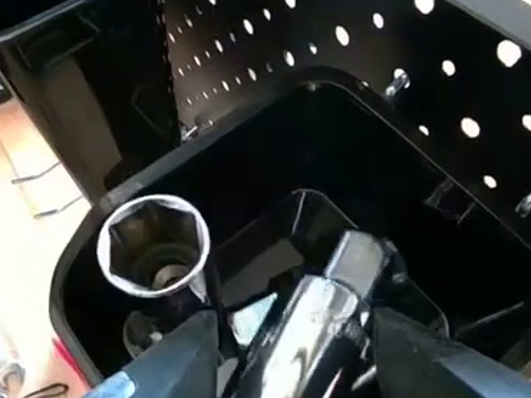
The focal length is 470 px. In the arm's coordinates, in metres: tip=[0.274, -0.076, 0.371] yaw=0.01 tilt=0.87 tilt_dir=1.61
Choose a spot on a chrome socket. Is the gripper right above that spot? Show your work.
Chrome socket: at (312, 335)
Going straight down, the gripper lands at: (299, 341)
Offset right in the picture ≈ 0.004 m
Offset up in the picture ≈ 0.002 m
Picture right, in the arm's axes = (cos(yaw), sin(yaw)) = (cos(0.01), sin(0.01)) = (1.000, 0.010)
Picture up, in the arm's axes = (-sin(yaw), cos(yaw)) = (-0.010, 1.000)
Move = offset right × picture right + offset up × picture up = 0.004 × (1.000, 0.010) + 0.002 × (-0.010, 1.000) = (0.004, 0.002) m
Target = tip + move = (0.274, -0.076) + (0.004, 0.002) = (0.278, -0.074) m
Length of the move = √(0.004² + 0.002²) = 0.004 m
Lined up (within 0.02 m)? 0.004 < 0.02, so yes
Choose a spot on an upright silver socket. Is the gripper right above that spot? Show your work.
Upright silver socket: at (152, 249)
Going straight down, the gripper lands at: (299, 341)
Offset right in the picture ≈ -0.039 m
Offset up in the picture ≈ 0.025 m
Picture right, in the arm's axes = (cos(yaw), sin(yaw)) = (cos(0.01), sin(0.01)) = (1.000, 0.010)
Picture up, in the arm's axes = (-sin(yaw), cos(yaw)) = (-0.010, 1.000)
Move = offset right × picture right + offset up × picture up = -0.039 × (1.000, 0.010) + 0.025 × (-0.010, 1.000) = (-0.039, 0.025) m
Target = tip + move = (0.274, -0.076) + (-0.039, 0.025) = (0.235, -0.051) m
Length of the move = √((-0.039)² + 0.025²) = 0.046 m
Lined up (within 0.02 m)? 0.046 ≥ 0.02, so no
